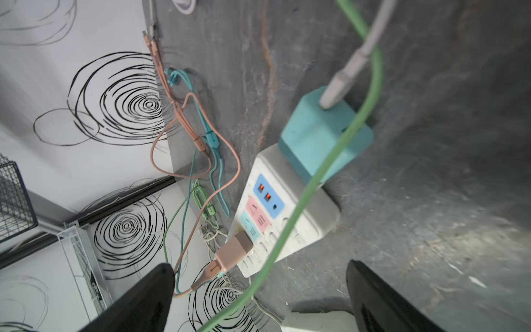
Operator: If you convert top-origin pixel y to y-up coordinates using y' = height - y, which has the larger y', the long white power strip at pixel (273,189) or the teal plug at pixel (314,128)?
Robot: The teal plug
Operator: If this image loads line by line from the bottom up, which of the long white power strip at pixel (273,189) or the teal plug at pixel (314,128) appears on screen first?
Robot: The long white power strip
